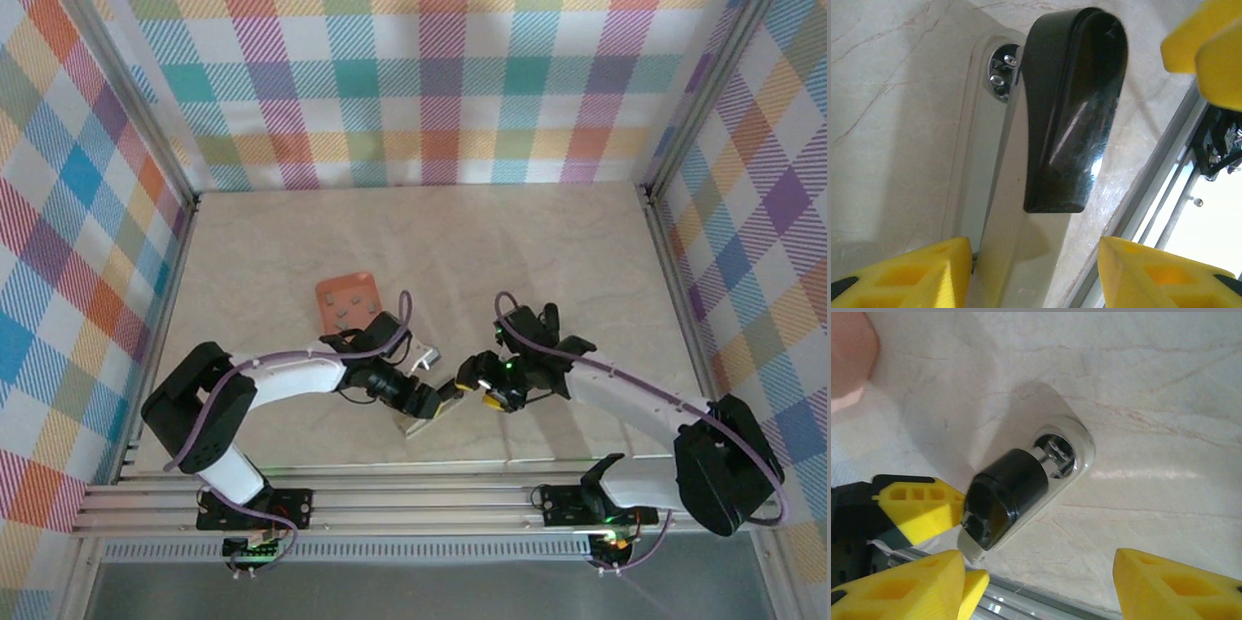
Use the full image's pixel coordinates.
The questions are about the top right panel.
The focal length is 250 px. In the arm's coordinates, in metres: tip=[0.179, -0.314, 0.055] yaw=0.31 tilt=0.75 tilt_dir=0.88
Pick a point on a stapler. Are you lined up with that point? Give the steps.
Stapler: pixel (1072, 115)
Going straight down, the gripper lands at: (1034, 250)
Gap right in the image ≈ -0.002 m
Gap up in the image ≈ 0.048 m
Image right, in the arm's axes = (cos(yaw), sin(yaw)) = (cos(0.31), sin(0.31)) = (0.952, 0.305)
Image up, in the arm's axes = (-sin(yaw), cos(yaw)) = (-0.305, 0.952)
Move = gap right × image right + gap up × image up = -0.002 × (0.952, 0.305) + 0.048 × (-0.305, 0.952) = (-0.017, 0.045) m
Target = tip + move = (0.179, -0.314) + (-0.017, 0.045) = (0.162, -0.269) m
Length of the move = √((-0.017)² + 0.045²) = 0.048 m
Lined up (within 0.02 m)? 0.048 ≥ 0.02, so no
